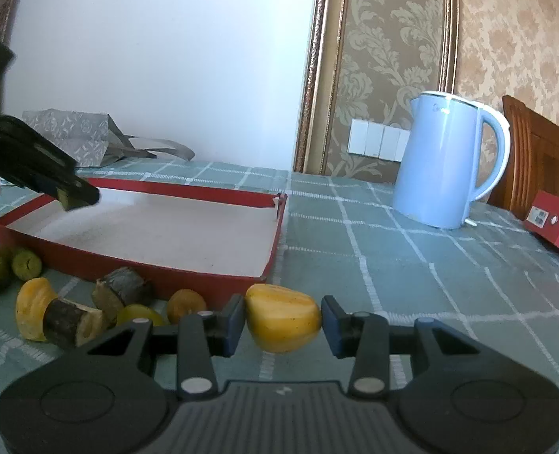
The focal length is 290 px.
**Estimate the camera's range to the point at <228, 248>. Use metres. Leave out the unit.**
0.30

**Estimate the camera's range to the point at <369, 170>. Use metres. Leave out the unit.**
0.75

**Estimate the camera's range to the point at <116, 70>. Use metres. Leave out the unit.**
0.72

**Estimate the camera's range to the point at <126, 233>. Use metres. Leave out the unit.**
0.30

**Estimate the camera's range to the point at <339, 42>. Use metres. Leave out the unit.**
0.62

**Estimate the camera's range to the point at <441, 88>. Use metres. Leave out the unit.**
0.65

